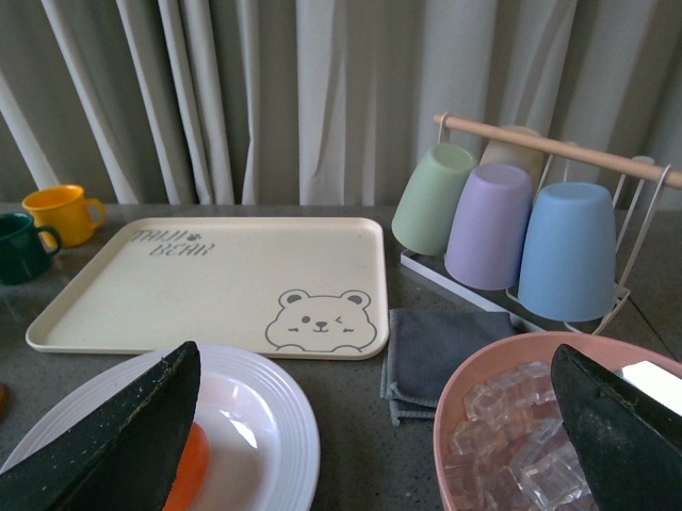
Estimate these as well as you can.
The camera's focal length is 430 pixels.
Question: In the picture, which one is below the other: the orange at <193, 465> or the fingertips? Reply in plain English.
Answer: In the picture, the orange at <193, 465> is below the fingertips.

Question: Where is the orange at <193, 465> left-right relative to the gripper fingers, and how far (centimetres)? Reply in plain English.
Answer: To line the gripper up with the orange at <193, 465>, it needs to move 10.9 centimetres left.

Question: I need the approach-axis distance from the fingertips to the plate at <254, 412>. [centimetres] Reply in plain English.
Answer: Counting only the direction the gripper points, the plate at <254, 412> is ahead of the jaw tips by 15.8 centimetres.

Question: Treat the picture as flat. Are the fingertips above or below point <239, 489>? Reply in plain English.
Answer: The fingertips appear above point <239, 489> in the picture.

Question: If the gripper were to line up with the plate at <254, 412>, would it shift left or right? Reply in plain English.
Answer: To bring the tool in line with the plate at <254, 412>, nudge it left.

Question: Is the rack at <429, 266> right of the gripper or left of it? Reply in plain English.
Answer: Relative to my fingers, the rack at <429, 266> is on my right.

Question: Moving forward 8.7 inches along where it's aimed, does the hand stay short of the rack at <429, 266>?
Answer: Yes

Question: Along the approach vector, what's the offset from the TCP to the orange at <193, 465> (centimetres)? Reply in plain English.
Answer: The fingertips would come level with the orange at <193, 465> after a forward move of 10.2 centimetres.

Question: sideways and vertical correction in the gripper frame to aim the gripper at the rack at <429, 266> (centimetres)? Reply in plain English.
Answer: Aligning the claw with the rack at <429, 266> in the end effector's frame takes 10.1 centimetres right and 20.2 centimetres down.

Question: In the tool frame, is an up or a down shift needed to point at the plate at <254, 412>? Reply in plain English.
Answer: To aim directly at the plate at <254, 412>, the end effector must shift, in its own frame, down.

